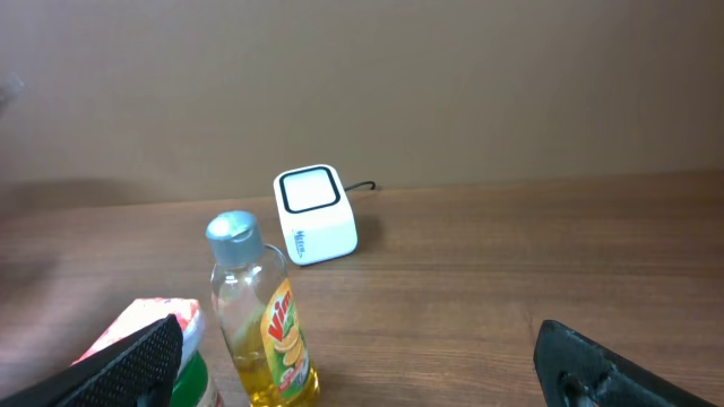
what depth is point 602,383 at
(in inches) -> approx. 2.7 in
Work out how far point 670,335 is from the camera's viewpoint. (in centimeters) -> approx. 29.9 cm
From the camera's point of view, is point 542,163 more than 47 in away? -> no
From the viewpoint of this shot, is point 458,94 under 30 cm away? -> no
